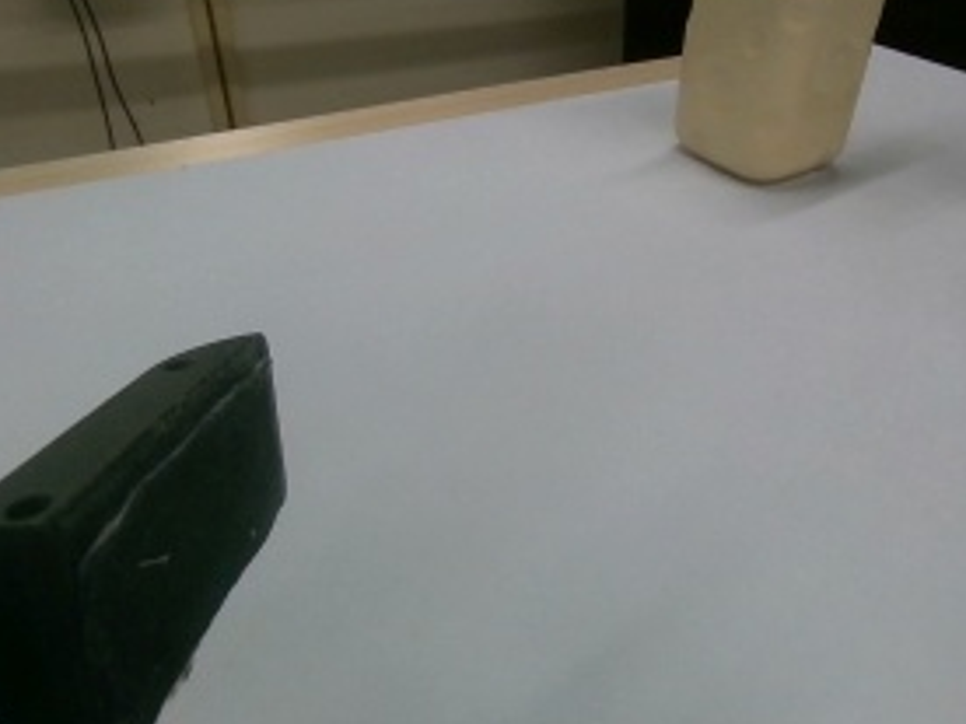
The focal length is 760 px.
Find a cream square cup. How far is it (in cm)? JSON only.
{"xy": [789, 5], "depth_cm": 36.7}
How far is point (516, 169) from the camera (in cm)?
42.6
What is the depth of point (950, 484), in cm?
24.4
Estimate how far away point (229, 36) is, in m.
1.406
